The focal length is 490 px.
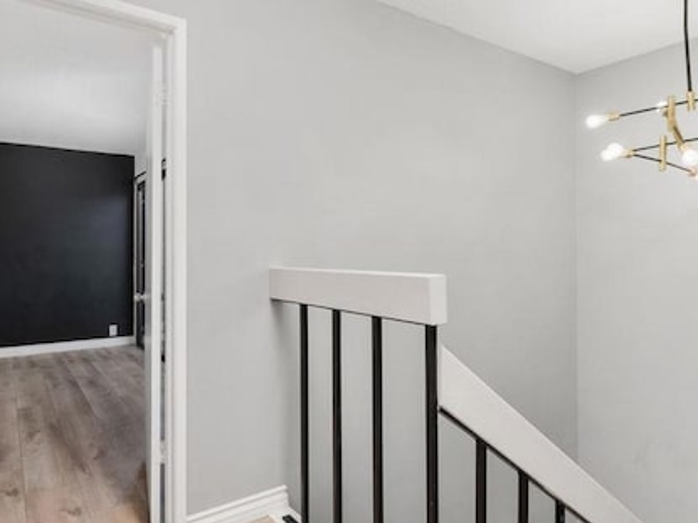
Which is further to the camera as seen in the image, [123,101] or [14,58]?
[123,101]

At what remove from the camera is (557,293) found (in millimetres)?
3423

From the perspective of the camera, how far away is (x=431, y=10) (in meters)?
2.53

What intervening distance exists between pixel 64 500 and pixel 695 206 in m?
3.70

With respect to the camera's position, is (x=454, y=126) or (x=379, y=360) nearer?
(x=379, y=360)

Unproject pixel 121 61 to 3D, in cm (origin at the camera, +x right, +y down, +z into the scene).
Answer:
(-156, -137, 326)

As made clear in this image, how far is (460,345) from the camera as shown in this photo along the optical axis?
2856mm

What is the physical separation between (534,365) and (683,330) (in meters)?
0.90

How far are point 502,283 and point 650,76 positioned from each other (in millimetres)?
1641

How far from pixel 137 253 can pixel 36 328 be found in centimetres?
141

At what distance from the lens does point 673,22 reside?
2720 mm

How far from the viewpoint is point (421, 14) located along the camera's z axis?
2560mm

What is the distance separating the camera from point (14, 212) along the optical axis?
5460mm

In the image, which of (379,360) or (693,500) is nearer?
(379,360)

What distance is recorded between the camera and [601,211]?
3400mm

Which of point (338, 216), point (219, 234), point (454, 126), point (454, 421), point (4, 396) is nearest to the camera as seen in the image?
point (454, 421)

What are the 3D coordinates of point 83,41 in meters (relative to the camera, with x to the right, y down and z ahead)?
(-1.64, -1.36, 2.92)

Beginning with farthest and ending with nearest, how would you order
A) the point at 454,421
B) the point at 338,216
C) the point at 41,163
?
1. the point at 41,163
2. the point at 338,216
3. the point at 454,421

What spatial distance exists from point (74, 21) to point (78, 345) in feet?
14.2

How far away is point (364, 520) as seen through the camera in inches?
94.2

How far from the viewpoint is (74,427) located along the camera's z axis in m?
3.04

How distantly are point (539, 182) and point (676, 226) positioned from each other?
33.3 inches

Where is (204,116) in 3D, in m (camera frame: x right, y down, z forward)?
(-0.56, -0.56, 1.85)
